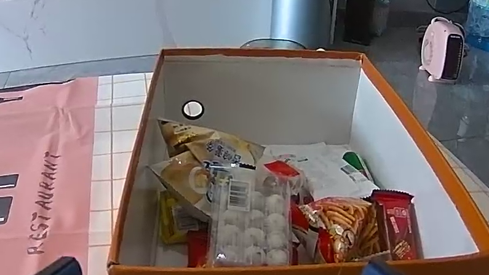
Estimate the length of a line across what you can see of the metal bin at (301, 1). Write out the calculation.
Actual size: about 23.5 cm
Edge pixels: (271, 1), (333, 6)
Size in pixels = sqrt((333 - 271)^2 + (6 - 1)^2) = 62 px
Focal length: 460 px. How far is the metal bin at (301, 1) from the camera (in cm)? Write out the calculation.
Distance = focal length * actual size / size in pixels = 460 * 23.5 / 62 = 174.4 cm
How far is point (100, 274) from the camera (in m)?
0.338
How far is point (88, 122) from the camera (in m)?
0.533
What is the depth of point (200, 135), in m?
0.364
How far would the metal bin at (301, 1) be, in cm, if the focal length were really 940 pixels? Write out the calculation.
Distance = focal length * actual size / size in pixels = 940 * 23.5 / 62 = 356.3 cm
